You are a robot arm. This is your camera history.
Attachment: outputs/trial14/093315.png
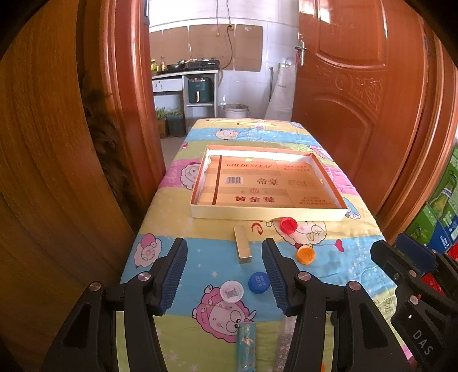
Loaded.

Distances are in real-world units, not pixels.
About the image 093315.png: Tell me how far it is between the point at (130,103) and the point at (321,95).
I'd say 0.951m.
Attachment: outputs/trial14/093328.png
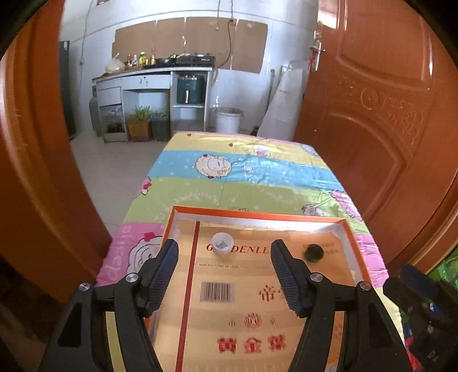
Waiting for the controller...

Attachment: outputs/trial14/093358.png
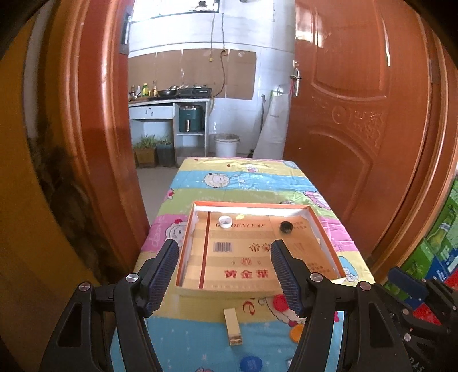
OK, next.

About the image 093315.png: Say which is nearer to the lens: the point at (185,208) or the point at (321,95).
The point at (185,208) is nearer.
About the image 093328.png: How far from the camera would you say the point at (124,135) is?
That's 1.557m.
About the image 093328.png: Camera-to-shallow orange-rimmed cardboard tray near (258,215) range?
Around 0.265m.
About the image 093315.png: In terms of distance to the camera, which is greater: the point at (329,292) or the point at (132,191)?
I'd go with the point at (132,191).
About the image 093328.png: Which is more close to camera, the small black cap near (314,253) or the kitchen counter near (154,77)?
That's the small black cap.
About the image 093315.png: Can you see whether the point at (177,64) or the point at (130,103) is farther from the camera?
The point at (177,64), by depth.
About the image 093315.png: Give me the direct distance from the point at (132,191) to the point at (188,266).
About 0.177m, straight-line.
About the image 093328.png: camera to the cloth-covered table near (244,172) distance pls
It's 0.401m away.
